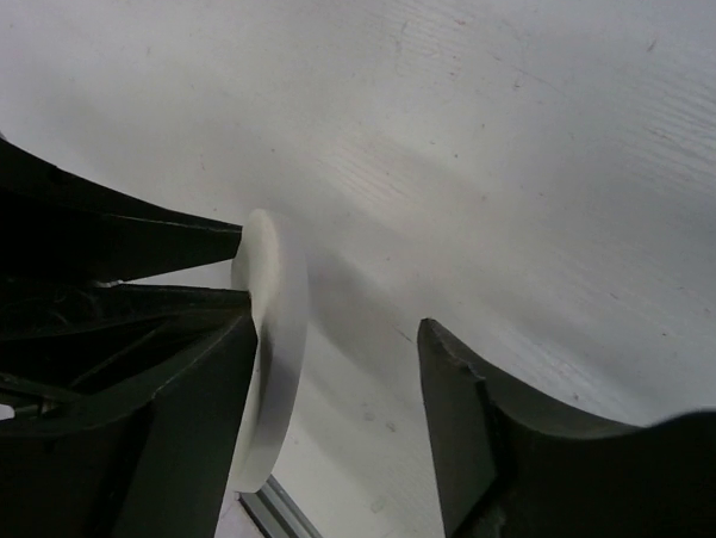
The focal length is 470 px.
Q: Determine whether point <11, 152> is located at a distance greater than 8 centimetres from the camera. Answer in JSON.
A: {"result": true}
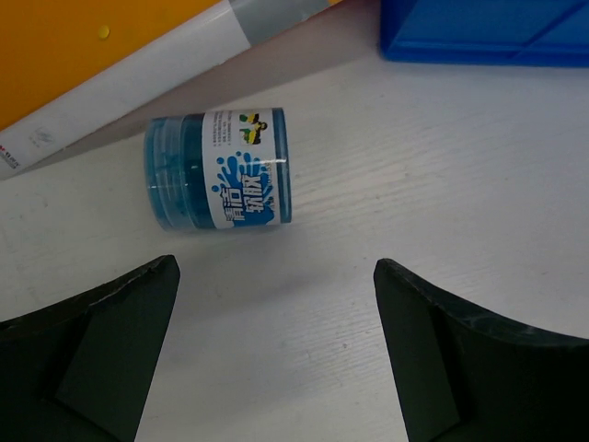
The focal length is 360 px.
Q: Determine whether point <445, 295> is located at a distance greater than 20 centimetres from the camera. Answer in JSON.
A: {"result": false}
